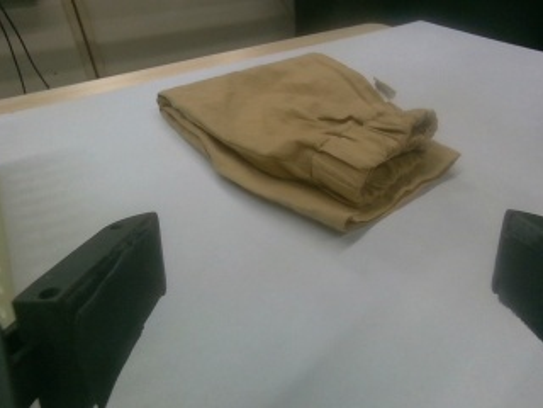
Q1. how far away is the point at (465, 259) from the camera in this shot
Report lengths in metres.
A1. I'd say 0.204 m.

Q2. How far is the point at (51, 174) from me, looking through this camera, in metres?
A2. The depth is 0.275 m.

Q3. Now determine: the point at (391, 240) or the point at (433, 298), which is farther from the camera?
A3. The farther one is the point at (391, 240).

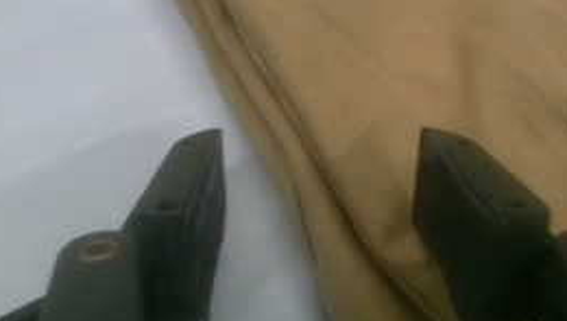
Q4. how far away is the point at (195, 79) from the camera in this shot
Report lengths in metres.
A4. I'd say 0.123 m.

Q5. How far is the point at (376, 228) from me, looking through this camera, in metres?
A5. The depth is 0.095 m.

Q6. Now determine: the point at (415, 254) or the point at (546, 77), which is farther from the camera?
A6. The farther one is the point at (546, 77).

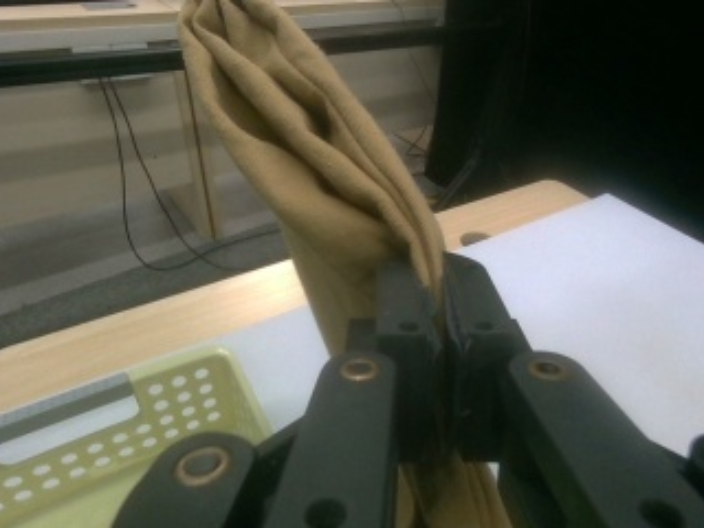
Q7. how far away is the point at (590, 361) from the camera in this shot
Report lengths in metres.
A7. I'd say 0.441 m.

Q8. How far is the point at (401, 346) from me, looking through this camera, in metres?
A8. The depth is 0.078 m.

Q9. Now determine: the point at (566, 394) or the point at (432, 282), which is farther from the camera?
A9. The farther one is the point at (432, 282).

